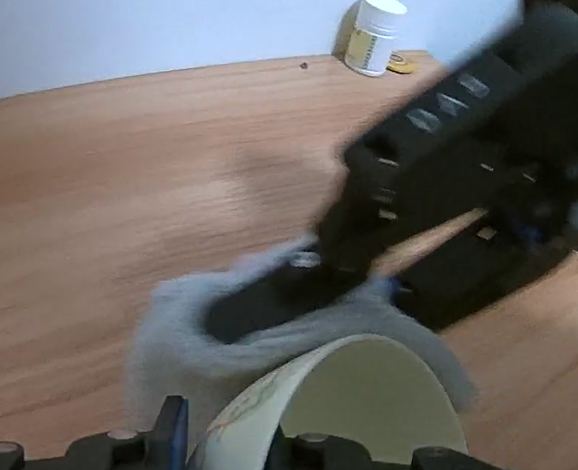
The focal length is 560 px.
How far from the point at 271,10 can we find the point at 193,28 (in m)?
0.069

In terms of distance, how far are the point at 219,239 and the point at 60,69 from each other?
0.186 m

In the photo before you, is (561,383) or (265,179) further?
(265,179)

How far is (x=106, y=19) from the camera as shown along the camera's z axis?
1.217 feet

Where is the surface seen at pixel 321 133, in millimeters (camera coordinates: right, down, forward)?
(26, -77, 424)

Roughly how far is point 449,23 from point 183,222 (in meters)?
0.395

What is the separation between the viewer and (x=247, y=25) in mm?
441

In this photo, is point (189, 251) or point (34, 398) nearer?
point (34, 398)

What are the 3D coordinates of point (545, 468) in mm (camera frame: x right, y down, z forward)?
(148, 127, 273)

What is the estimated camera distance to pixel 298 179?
382 mm

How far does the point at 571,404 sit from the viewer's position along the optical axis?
1.011 feet

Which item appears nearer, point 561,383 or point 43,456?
point 43,456

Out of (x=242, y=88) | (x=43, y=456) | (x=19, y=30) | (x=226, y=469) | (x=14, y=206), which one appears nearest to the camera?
(x=226, y=469)

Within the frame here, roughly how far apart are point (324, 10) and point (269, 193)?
0.672ft

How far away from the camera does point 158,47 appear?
16.30 inches

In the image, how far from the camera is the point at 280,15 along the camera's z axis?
44.9 centimetres

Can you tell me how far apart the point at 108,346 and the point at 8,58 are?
22.9cm

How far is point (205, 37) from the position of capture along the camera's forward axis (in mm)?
429

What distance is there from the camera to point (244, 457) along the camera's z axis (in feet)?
0.339

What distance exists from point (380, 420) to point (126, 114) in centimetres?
29.6

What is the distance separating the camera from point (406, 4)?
509mm

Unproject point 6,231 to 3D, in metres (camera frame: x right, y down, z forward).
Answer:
(-0.160, -0.003, 0.292)

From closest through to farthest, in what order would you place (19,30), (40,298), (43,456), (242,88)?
(43,456), (40,298), (19,30), (242,88)
